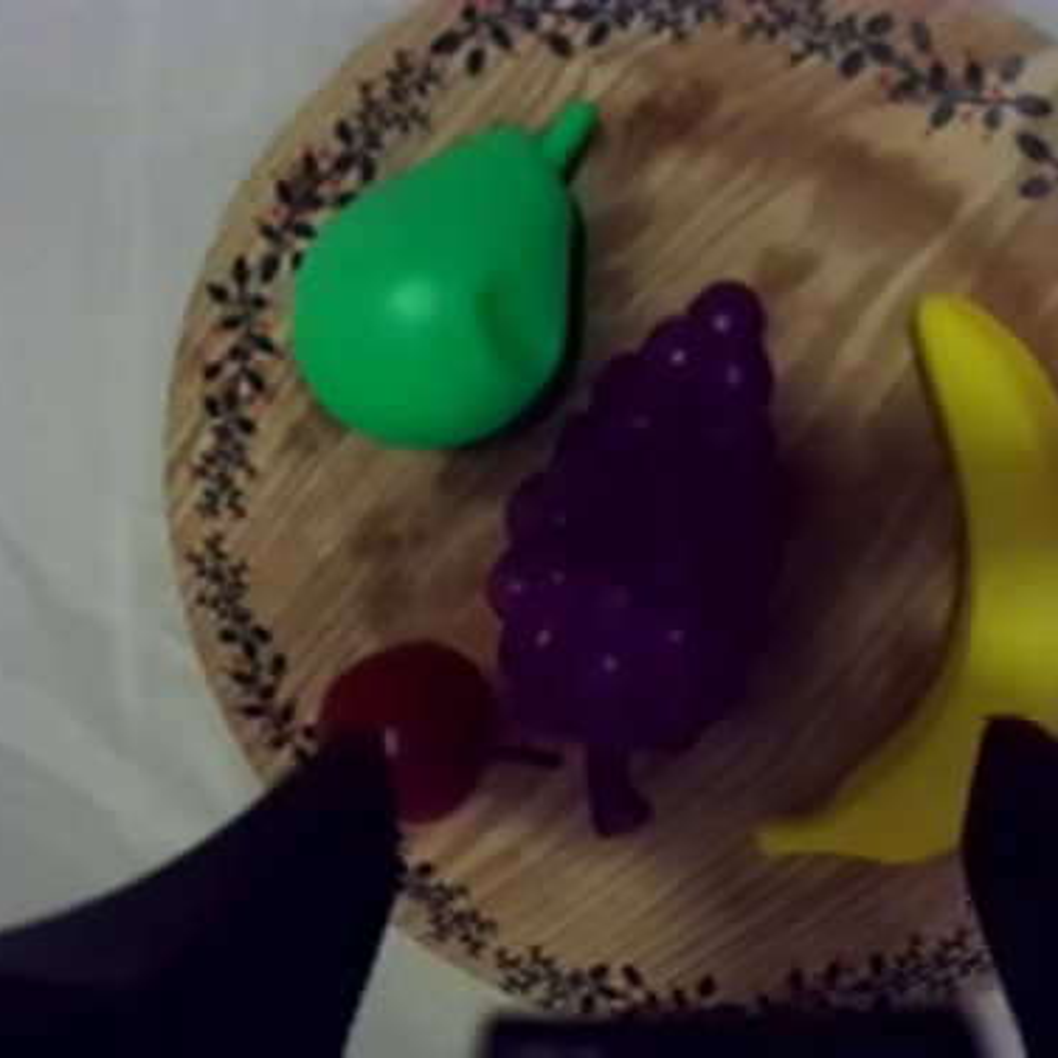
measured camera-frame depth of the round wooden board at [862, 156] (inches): 10
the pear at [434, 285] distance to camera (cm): 24
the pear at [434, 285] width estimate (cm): 7
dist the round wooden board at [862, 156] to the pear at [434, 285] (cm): 11
